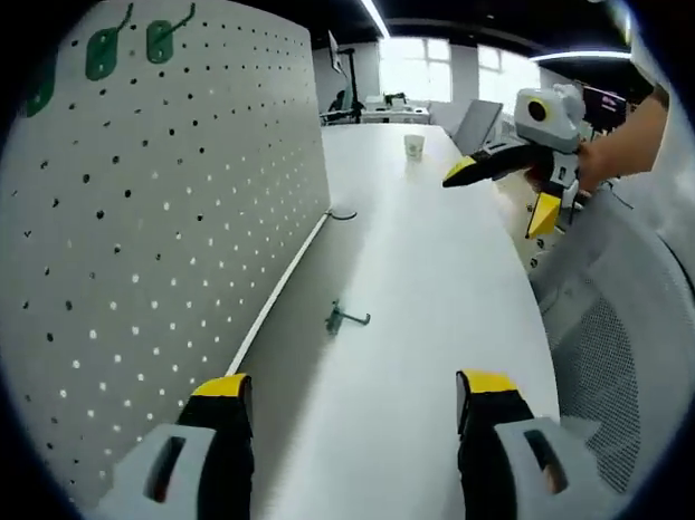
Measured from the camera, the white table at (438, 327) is 24.3 cm away.
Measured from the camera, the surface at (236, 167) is 20.2 cm away.
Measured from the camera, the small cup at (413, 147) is 70.6 cm away.
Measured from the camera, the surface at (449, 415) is 16.5 cm away.
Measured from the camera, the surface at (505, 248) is 33.9 cm away.
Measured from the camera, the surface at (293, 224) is 33.5 cm away.
